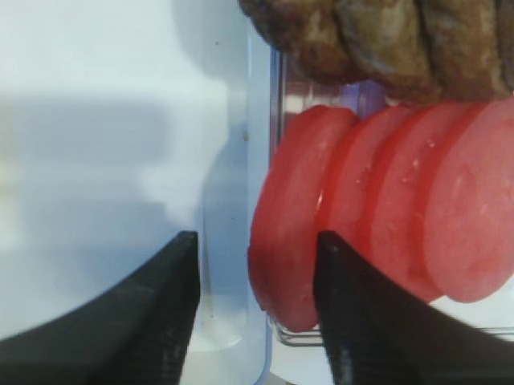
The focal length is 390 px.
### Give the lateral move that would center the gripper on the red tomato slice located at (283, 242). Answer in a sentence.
To be in line with the red tomato slice located at (283, 242), the fingertips should slide 7 mm to the right.

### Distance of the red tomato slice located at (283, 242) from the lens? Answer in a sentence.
Looking through the camera, the red tomato slice located at (283, 242) is about 114 mm away.

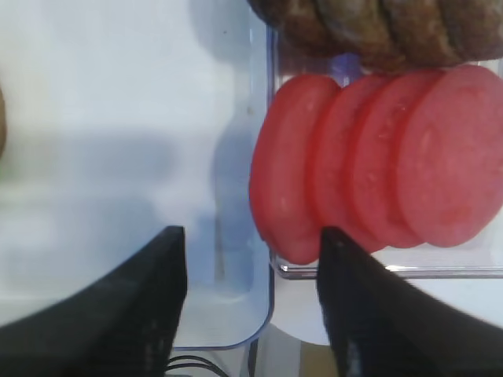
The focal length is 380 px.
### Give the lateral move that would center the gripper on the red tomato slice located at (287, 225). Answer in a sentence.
To be in line with the red tomato slice located at (287, 225), the fingertips should slide 14 mm to the right.

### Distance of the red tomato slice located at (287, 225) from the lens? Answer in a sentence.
Looking through the camera, the red tomato slice located at (287, 225) is about 149 mm away.

